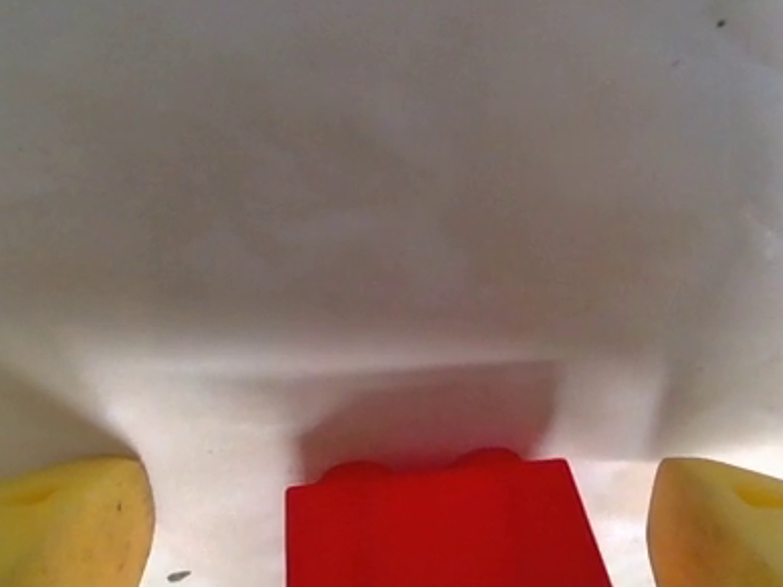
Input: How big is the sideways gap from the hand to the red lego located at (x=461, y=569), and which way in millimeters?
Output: right: 6 mm
